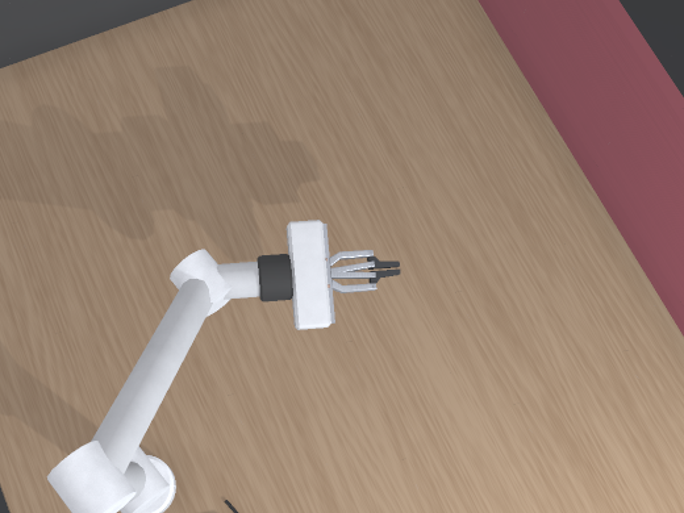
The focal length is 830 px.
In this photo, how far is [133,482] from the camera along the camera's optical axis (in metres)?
0.87

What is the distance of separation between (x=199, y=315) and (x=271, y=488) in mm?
259

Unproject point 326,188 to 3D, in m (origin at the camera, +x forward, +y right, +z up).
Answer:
(1.225, -0.022, 0.099)

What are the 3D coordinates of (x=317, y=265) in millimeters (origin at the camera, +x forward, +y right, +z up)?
(1058, -31, -11)

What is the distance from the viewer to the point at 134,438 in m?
0.84

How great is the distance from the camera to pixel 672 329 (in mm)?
1203

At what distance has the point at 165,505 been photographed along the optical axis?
102.7 centimetres

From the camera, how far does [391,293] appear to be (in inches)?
46.49

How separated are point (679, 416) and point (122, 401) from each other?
2.490ft

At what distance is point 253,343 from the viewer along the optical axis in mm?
1138

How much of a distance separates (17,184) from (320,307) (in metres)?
0.49

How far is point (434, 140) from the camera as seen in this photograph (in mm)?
1268

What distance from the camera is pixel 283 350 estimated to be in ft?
3.74

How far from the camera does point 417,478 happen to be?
110.0cm

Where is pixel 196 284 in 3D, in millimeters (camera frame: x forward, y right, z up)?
(1020, -179, -35)

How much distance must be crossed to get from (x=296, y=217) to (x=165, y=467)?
1.297 feet
